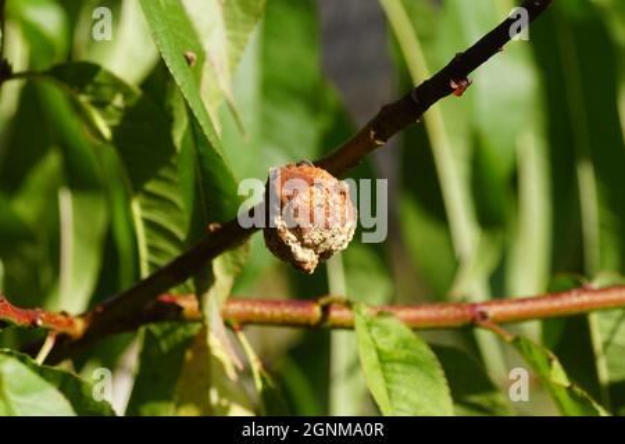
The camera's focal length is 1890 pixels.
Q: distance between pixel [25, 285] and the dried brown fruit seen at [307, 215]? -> Straight line: 10.6 in.
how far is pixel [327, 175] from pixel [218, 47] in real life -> Close to 3.4 in.
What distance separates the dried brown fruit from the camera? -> 20.2 in or so.
